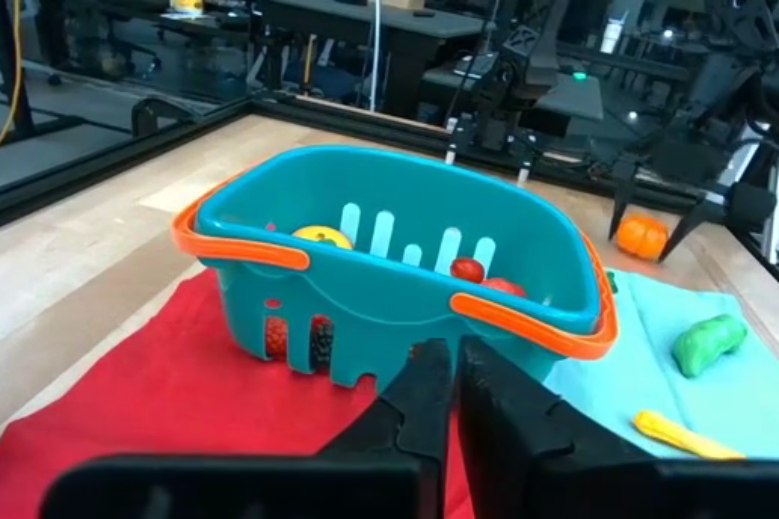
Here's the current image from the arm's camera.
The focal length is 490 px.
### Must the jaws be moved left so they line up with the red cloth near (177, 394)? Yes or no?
yes

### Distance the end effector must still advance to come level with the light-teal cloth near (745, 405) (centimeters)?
20.2 cm ahead.

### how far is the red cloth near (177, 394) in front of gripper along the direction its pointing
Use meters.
Still 0.130 m.

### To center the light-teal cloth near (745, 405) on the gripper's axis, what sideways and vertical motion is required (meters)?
Go 0.237 m right and 0.151 m down.

